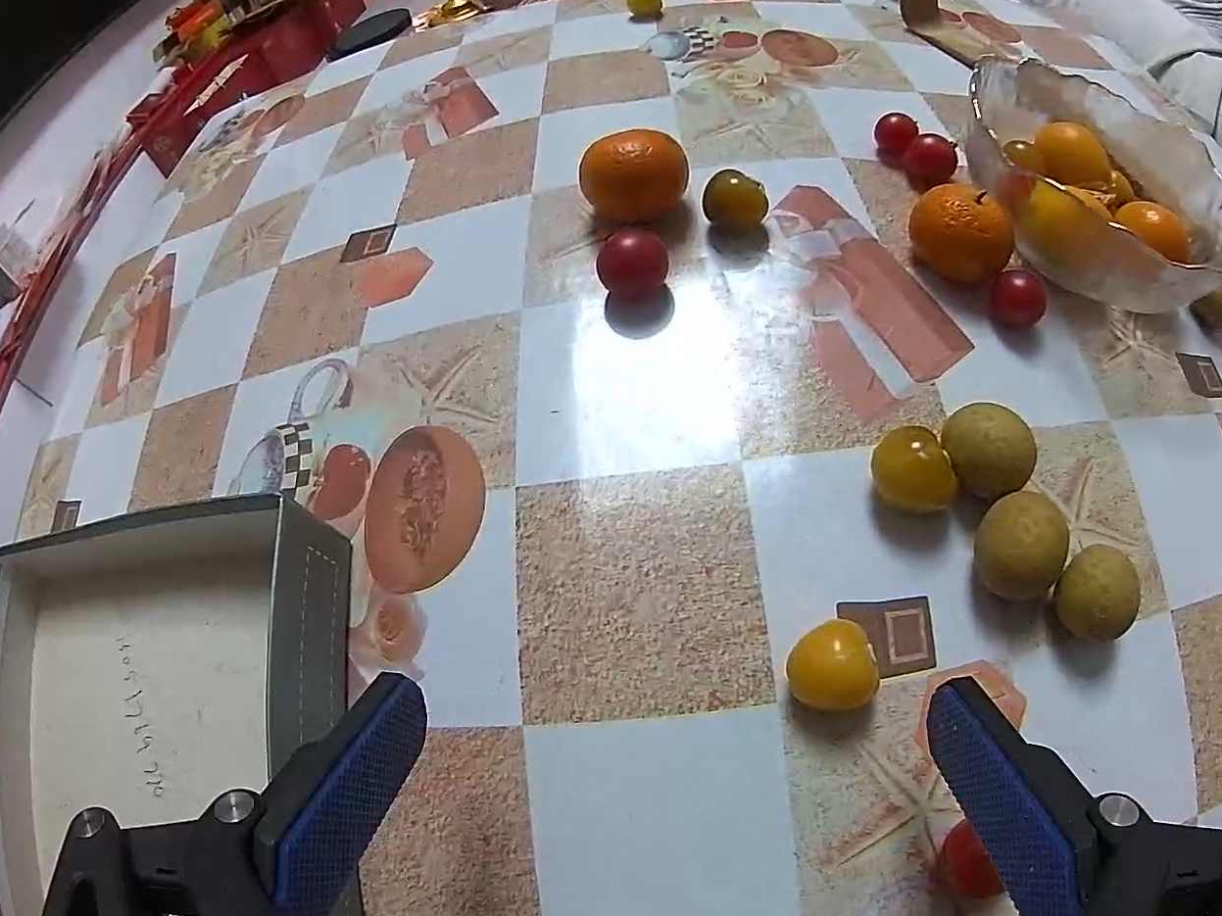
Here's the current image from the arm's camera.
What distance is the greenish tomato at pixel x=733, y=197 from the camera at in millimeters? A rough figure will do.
Approximately 185 millimeters.
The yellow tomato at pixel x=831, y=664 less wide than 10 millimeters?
No.
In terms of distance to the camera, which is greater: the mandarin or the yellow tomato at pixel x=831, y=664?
The mandarin.
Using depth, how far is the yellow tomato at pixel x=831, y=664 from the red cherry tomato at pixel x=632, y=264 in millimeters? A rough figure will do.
Approximately 130 millimeters.
